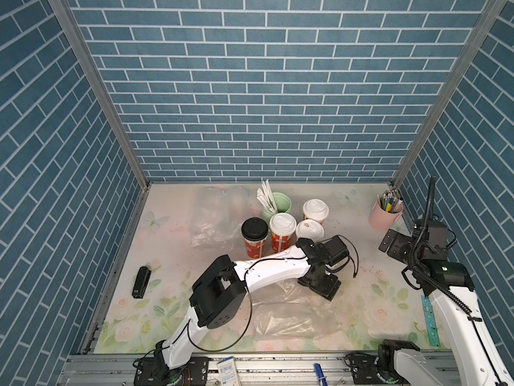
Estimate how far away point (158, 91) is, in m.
0.93
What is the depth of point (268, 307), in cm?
86.0
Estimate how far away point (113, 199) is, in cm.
101.6
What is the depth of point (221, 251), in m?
1.00
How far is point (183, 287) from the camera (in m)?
0.91
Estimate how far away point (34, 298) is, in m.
0.66
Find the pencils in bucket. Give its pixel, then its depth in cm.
(391, 201), 96.5 cm
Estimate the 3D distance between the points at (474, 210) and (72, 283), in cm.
124.5
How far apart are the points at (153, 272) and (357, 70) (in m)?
0.99
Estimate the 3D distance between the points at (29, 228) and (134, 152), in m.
0.55
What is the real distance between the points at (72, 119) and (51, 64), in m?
0.15
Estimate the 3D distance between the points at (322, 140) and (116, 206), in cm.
86.8
